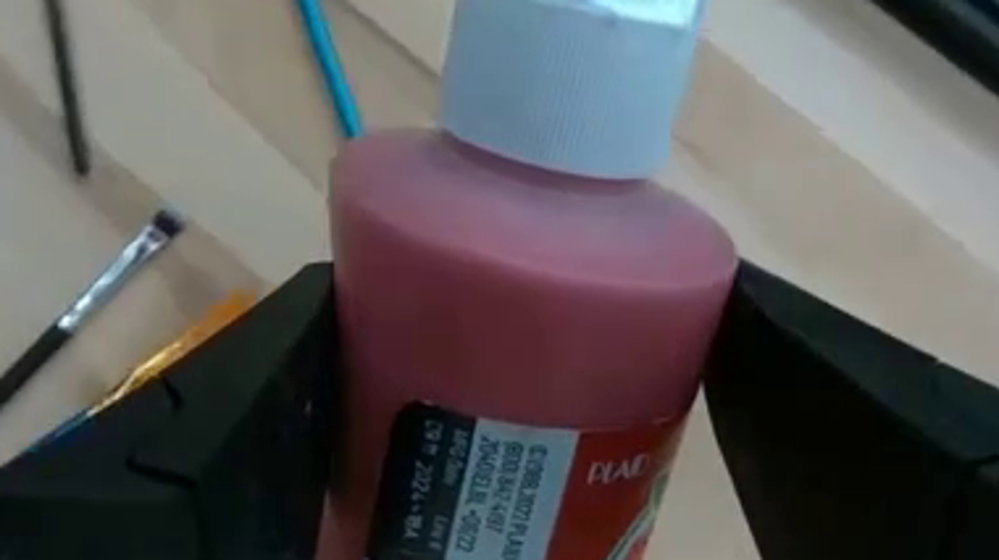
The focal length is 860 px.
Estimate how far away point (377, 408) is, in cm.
8.8
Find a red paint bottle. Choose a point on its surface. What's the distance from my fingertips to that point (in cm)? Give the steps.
Where the fingertips would meet: at (541, 314), depth ≈ 10.9 cm
Red paint bottle: at (524, 350), depth ≈ 8.1 cm
Forward = object depth − fingertip depth = 8.1 − 10.9 = -2.8 cm
Right of the fingertips ≈ -0.4 cm
Down from the fingertips ≈ -0.1 cm
Total distance = √(forward² + right² + down²) = √((-2.8)² + (-0.4)² + (-0.1)²) = 2.8 cm
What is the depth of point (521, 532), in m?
0.085
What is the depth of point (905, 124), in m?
0.287
